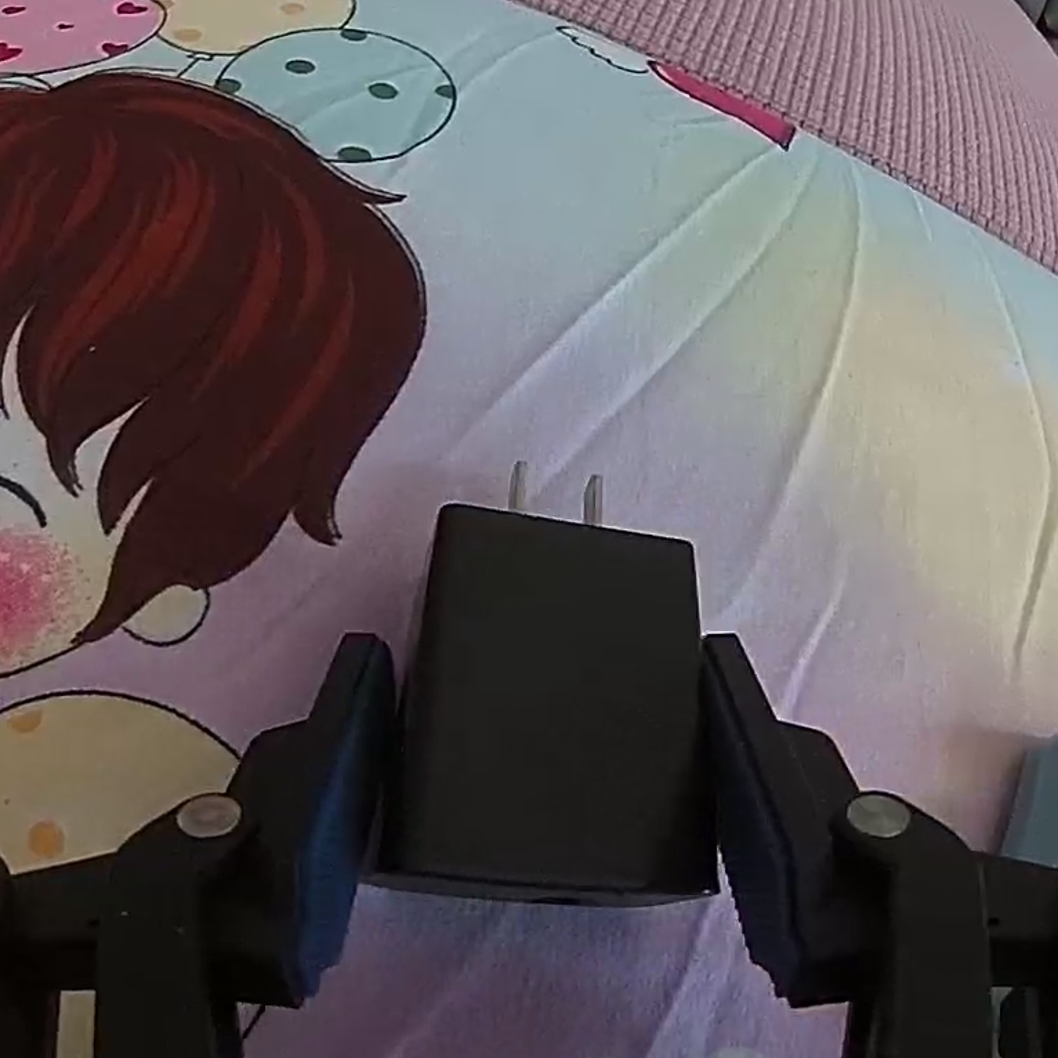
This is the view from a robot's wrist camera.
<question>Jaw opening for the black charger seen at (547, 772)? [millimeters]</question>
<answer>37 mm</answer>
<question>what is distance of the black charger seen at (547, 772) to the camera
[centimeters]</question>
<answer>9.6 cm</answer>
